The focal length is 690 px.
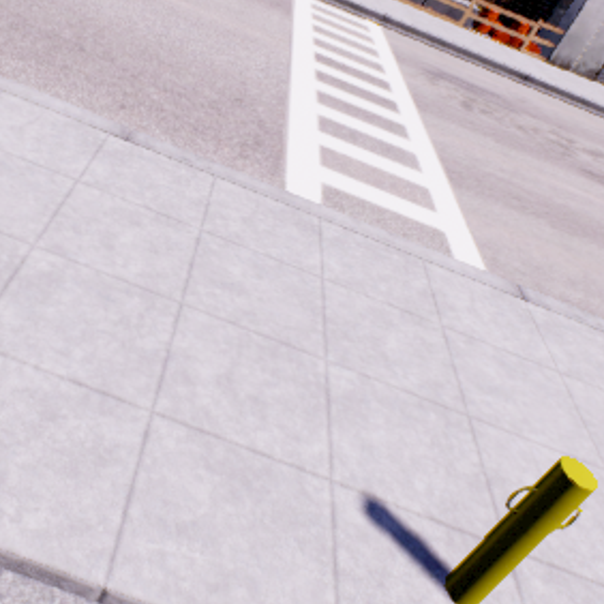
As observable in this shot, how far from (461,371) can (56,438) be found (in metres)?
3.96

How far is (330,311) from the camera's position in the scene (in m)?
6.57

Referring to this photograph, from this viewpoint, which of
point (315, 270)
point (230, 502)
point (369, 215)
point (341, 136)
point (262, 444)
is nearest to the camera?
point (230, 502)

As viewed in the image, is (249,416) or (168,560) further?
(249,416)

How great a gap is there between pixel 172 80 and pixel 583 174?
994 cm

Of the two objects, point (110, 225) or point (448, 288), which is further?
point (448, 288)

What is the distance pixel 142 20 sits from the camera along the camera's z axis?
1198 centimetres

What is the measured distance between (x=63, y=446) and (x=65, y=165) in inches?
132

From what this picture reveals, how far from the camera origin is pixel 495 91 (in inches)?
782

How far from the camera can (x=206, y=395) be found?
4972 millimetres

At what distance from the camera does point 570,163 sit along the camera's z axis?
16.3 meters

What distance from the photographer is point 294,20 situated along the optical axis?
1705 cm

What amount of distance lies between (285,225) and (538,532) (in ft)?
13.5

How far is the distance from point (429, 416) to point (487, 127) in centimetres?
1153

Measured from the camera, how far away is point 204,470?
4.47 meters

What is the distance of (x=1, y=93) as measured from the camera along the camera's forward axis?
699 cm

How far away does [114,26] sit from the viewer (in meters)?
11.1

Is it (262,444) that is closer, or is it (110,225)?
(262,444)

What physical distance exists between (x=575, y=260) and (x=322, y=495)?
7897 millimetres

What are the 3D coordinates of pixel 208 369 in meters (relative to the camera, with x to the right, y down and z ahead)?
(-0.72, 0.48, 5.19)

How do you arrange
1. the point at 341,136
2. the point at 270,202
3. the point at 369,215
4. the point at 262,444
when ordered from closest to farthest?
the point at 262,444, the point at 270,202, the point at 369,215, the point at 341,136

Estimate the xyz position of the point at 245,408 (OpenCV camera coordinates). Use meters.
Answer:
(-0.44, 0.74, 5.06)

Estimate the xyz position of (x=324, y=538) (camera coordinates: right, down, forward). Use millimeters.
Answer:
(93, 1423, 4534)
